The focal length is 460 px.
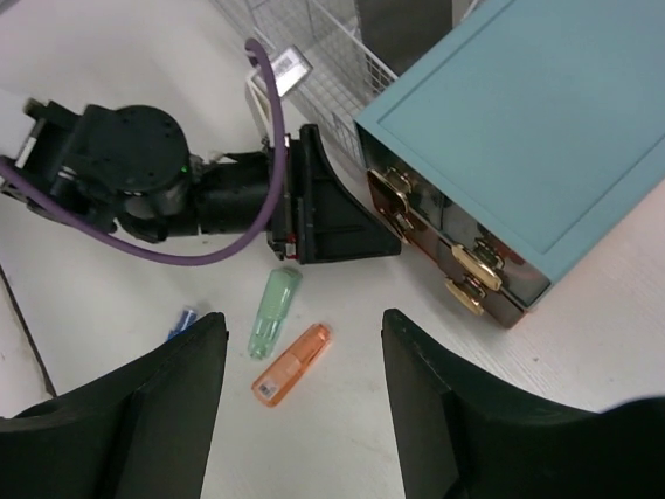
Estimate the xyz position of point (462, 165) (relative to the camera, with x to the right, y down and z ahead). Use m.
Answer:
(0.079, -0.052, 0.287)

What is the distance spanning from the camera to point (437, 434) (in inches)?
3.21

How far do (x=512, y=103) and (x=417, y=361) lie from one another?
0.247 meters

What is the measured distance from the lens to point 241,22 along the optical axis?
567 mm

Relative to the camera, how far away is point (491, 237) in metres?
0.274

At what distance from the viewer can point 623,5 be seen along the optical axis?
305 millimetres

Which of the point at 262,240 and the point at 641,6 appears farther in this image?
the point at 262,240

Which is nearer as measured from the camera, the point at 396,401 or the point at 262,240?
the point at 396,401

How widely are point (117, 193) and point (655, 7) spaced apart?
0.353 m

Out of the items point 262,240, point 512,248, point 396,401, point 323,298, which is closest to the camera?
point 396,401

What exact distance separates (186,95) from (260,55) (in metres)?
0.263

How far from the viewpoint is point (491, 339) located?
38.6cm

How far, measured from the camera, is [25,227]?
520mm

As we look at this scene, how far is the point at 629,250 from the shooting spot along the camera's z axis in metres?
0.392

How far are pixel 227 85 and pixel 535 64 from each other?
35.2cm

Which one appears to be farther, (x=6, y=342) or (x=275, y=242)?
(x=6, y=342)

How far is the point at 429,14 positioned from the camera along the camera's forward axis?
0.425m

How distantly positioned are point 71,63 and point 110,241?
40.7 centimetres

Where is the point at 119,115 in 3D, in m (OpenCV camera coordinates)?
(-0.126, -0.079, 0.270)

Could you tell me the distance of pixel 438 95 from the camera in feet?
1.010

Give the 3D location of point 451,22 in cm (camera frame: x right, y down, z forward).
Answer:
(11.1, -21.2, 43.8)

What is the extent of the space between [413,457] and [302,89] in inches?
18.52

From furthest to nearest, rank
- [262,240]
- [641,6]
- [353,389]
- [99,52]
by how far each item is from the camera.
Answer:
[99,52], [262,240], [353,389], [641,6]
